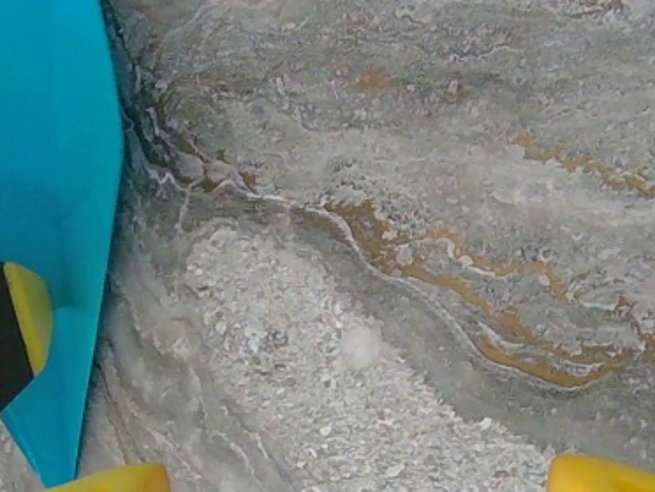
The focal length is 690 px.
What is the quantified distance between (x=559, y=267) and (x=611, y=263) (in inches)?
0.49

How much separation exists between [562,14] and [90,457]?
8.11 inches

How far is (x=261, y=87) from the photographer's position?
207 millimetres

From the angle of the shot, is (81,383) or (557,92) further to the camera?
(81,383)

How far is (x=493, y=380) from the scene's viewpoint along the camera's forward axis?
0.17 m

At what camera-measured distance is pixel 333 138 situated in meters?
0.20

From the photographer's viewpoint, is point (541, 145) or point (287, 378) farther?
point (287, 378)

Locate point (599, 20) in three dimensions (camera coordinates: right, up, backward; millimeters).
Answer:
(66, 54, -162)

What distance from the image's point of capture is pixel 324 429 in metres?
0.20

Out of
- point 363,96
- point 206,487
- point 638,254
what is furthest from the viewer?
point 206,487

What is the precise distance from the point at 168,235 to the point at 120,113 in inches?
1.72

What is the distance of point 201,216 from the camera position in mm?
218

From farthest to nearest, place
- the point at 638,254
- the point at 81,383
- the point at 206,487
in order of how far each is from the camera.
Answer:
the point at 81,383 > the point at 206,487 > the point at 638,254

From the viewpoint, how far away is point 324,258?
198mm

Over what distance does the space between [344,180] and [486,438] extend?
0.08 meters

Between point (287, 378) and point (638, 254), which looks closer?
point (638, 254)

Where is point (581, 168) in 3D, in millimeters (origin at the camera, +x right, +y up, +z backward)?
(62, 19, -164)

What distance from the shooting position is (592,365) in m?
0.16

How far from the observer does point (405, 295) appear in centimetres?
18.6

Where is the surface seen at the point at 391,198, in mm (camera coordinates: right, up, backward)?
(18, 13, -188)

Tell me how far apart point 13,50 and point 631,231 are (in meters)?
0.21

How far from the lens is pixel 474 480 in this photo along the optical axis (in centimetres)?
17.8
